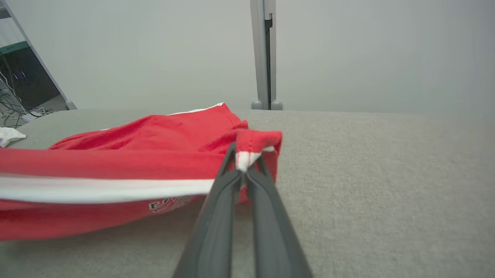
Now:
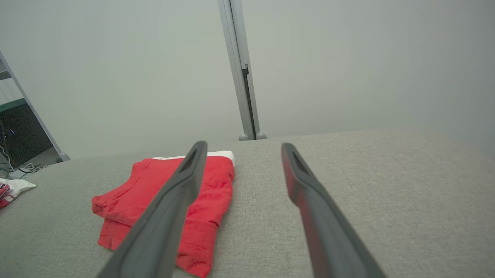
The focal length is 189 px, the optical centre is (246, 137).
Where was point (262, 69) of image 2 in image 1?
[290, 22]
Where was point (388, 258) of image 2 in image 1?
out of view
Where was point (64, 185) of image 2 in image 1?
[53, 140]
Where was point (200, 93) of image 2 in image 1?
[212, 46]
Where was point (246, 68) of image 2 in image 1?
[269, 19]
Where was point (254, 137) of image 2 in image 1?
[269, 105]
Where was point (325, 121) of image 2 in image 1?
[354, 96]
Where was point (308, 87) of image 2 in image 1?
[343, 52]
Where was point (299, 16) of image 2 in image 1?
out of view
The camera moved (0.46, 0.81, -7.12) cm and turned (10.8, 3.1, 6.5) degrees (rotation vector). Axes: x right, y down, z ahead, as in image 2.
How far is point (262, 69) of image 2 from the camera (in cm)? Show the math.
Match in image 1: (290, 22)
Lens distortion: small
Without the rotation = (290, 22) rotated by (-10.8, -3.1, -6.5) degrees = (266, 64)
Parallax in y = 64 - 69 = -5 px, too small to triangulate
Estimated depth: about 62.2 cm
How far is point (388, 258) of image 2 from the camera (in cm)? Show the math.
Match in image 1: out of view, so can't triangulate
Estimated depth: about 17.2 cm
